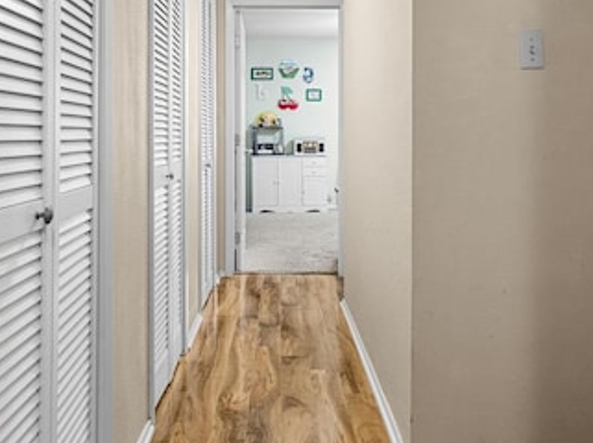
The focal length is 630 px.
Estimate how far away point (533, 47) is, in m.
2.01
